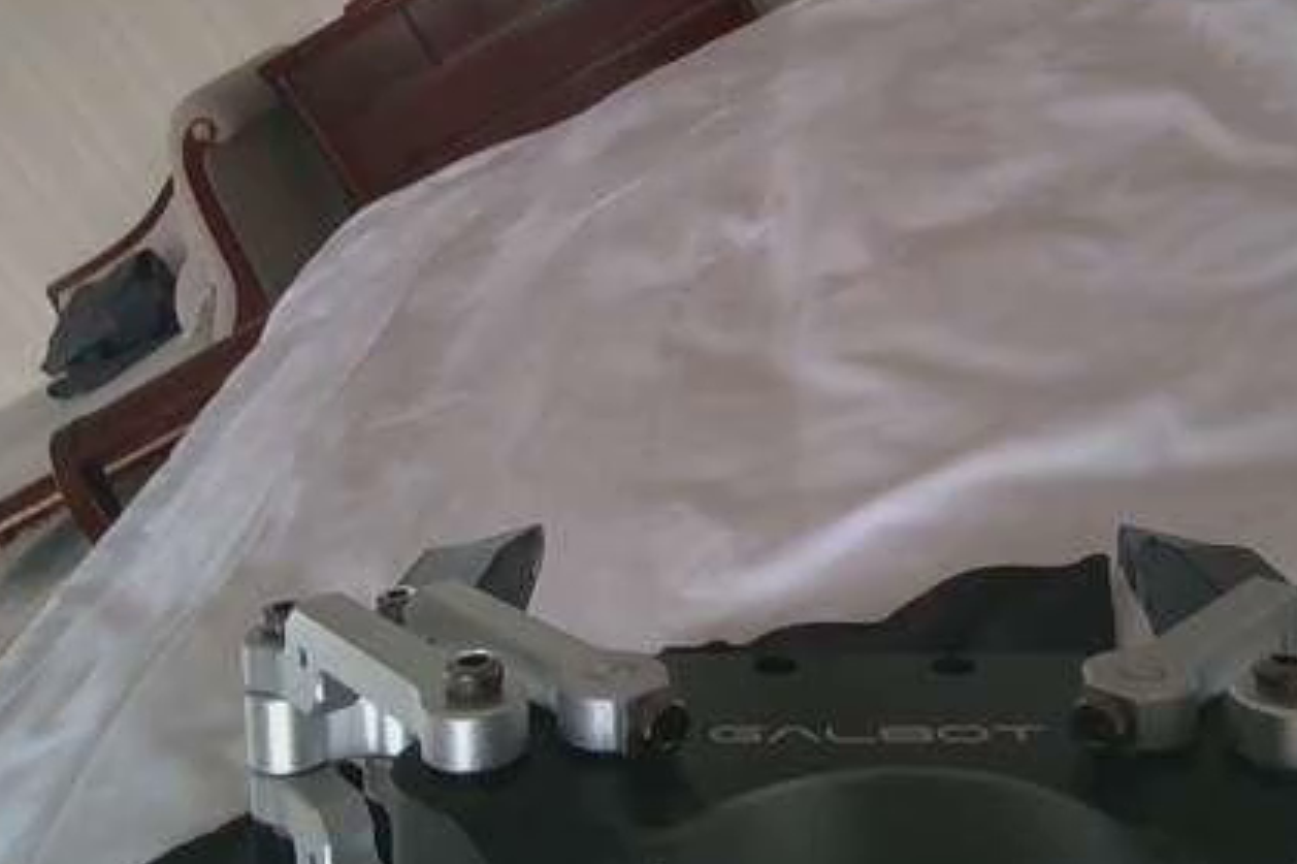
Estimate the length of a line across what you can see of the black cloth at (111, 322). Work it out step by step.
Actual size ≈ 41.8 cm
Edge pixels: (44, 367), (175, 280)
Size in the image = √((175 − 44)² + (367 − 280)²) = 157 px
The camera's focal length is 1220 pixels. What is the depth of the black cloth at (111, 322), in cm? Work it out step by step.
Distance = focal length × actual size ÷ size in the image = 1220 × 41.8 ÷ 157 = 324.8 cm
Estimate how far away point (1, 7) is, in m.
3.400
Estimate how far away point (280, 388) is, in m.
1.082
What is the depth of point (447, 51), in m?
3.022
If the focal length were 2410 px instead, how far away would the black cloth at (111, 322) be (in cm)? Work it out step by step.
Distance = focal length × actual size ÷ size in the image = 2410 × 41.8 ÷ 157 = 641.6 cm
